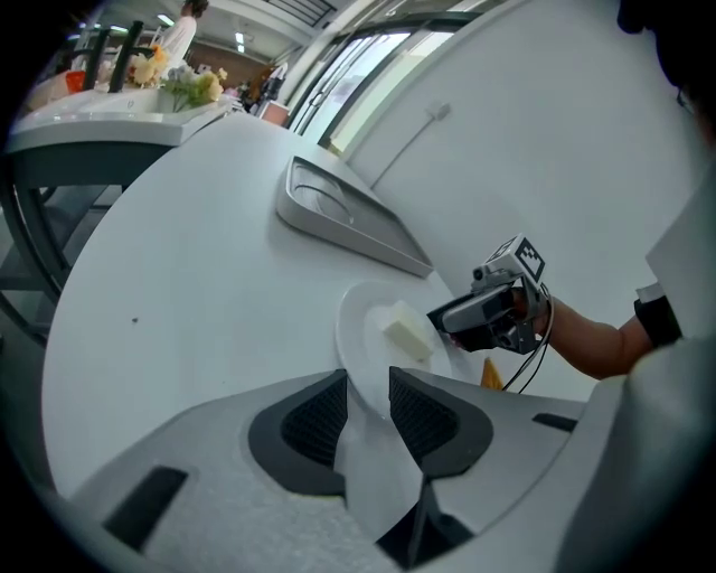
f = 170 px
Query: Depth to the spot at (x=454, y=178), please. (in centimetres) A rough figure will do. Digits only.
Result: 54
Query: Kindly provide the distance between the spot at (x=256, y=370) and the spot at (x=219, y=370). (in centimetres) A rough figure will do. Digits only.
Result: 2
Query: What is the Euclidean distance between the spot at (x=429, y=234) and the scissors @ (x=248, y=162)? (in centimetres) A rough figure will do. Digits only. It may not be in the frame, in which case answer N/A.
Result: N/A
